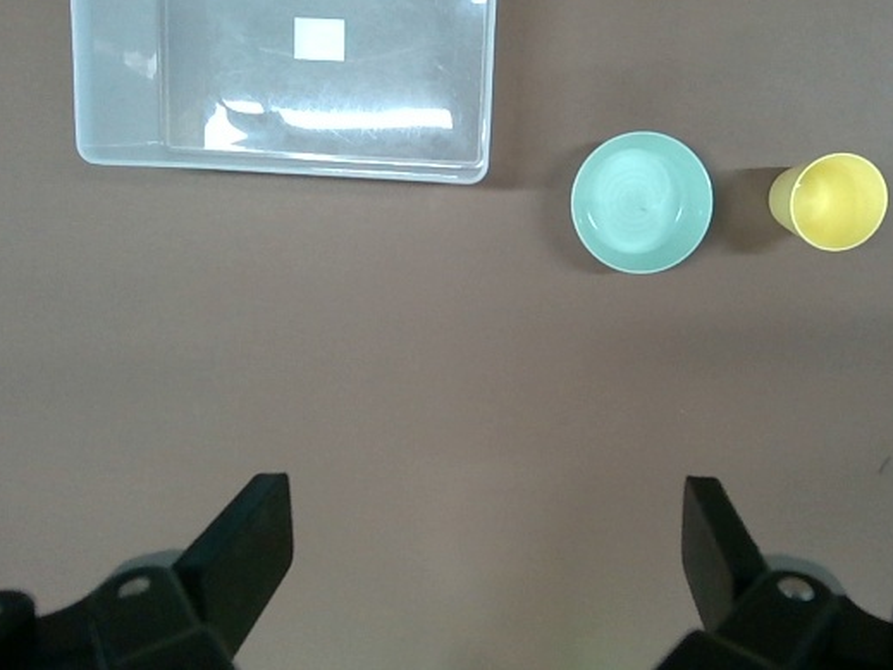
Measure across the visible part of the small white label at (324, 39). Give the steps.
True size ≈ 4.5 cm
Endpoints: (295, 39), (344, 39)
Apparent size = 344 - 295 = 49 px
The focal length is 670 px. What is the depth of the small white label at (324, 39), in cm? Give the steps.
Distance = focal length * true size / apparent size = 670 * 4.5 / 49 = 61.5 cm
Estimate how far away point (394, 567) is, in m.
0.659
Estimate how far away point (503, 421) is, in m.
0.637
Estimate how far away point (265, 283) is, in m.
0.622
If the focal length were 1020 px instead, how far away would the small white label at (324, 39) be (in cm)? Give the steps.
Distance = focal length * true size / apparent size = 1020 * 4.5 / 49 = 93.7 cm
